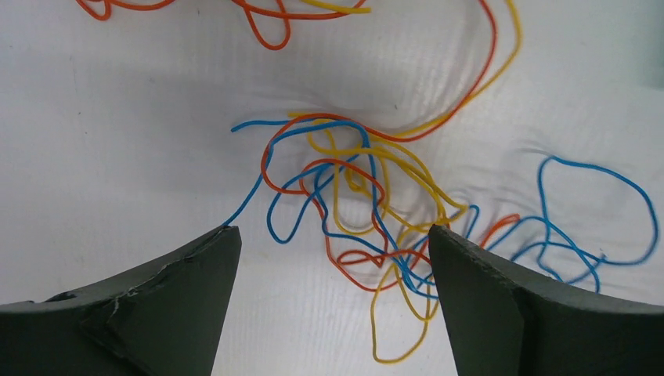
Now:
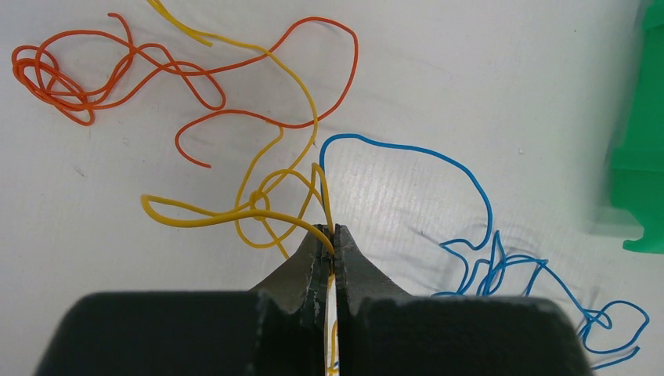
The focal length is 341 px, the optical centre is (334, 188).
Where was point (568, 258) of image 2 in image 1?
[613, 129]
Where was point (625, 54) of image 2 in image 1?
out of view
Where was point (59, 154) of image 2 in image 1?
out of view
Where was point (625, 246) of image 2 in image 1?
out of view
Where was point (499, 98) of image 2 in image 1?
out of view
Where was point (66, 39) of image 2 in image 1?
out of view
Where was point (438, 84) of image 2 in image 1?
out of view
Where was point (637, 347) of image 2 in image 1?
out of view
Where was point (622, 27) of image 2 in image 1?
out of view
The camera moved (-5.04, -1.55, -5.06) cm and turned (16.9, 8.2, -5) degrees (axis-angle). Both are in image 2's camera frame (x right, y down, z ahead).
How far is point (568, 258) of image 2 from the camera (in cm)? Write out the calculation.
In image 1: (613, 129)
Lens distortion: too large to triangulate
Depth ≈ 23.6 cm
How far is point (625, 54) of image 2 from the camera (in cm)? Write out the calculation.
In image 1: out of view, so can't triangulate
Depth ≈ 22.1 cm
